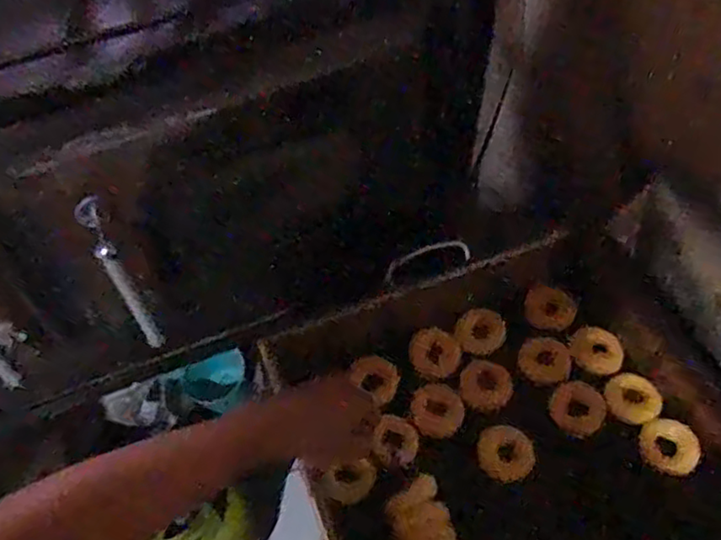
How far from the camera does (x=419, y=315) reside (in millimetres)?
948

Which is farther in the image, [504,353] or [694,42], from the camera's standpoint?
[504,353]

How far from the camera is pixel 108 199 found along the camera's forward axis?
819mm

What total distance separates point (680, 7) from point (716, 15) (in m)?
0.049

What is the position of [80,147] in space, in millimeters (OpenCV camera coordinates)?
(-321, -141, 771)

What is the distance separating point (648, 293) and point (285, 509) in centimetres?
103.3

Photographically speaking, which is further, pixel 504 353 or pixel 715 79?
pixel 504 353

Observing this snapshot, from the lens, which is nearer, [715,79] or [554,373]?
[715,79]

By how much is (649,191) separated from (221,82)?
579 millimetres

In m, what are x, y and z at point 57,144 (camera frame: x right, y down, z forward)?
(-0.340, -0.141, 0.755)

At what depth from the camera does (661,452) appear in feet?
2.799

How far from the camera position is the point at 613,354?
0.926 m

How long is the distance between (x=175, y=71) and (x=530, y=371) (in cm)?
60.8

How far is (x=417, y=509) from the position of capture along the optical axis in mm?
768

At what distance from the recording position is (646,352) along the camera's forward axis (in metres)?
0.918

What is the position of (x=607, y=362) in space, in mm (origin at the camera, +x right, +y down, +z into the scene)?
(340, 128, 924)

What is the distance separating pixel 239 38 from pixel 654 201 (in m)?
0.580

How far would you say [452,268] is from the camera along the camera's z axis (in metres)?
0.949

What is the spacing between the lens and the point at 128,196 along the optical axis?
83.2cm

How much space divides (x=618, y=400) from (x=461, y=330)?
227mm

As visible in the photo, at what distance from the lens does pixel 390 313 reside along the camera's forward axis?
0.940 metres
